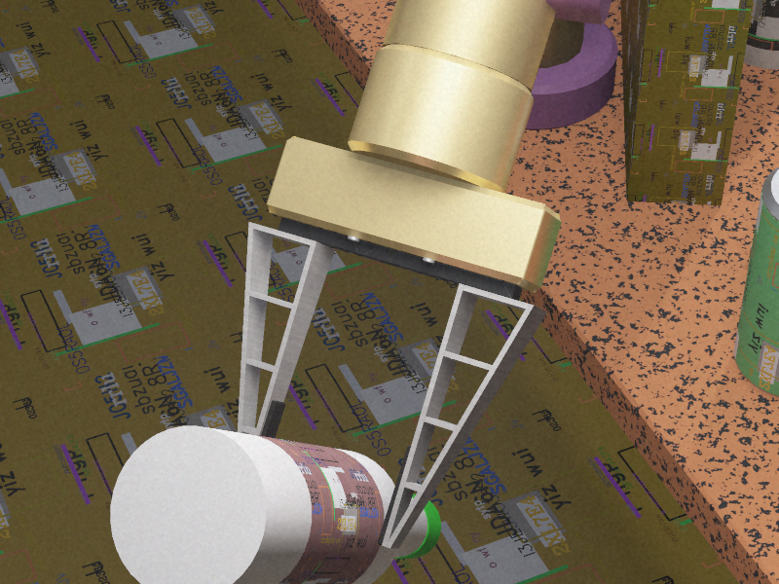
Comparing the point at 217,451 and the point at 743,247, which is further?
the point at 743,247

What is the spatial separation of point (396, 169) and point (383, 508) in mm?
136

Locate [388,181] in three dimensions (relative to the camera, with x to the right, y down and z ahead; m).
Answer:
(-0.001, -0.045, 0.723)

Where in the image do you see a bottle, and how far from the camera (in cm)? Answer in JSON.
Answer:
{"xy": [255, 512], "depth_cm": 61.1}

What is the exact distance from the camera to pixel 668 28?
101.4cm

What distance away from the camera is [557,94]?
3.715 ft

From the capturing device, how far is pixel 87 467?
2.10 meters

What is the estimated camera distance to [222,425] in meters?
2.15

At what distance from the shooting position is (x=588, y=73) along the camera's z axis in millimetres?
1140

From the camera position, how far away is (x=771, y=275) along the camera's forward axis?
3.032ft

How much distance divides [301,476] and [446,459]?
81 mm

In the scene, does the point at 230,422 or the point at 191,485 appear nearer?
the point at 191,485

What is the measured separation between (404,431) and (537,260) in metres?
1.45

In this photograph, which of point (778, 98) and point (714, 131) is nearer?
point (714, 131)

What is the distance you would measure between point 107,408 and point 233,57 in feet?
2.46

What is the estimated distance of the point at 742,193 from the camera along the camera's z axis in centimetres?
110.6

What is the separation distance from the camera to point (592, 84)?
114.1 cm

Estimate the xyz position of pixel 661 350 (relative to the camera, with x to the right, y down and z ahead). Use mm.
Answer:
(152, 33, 1002)
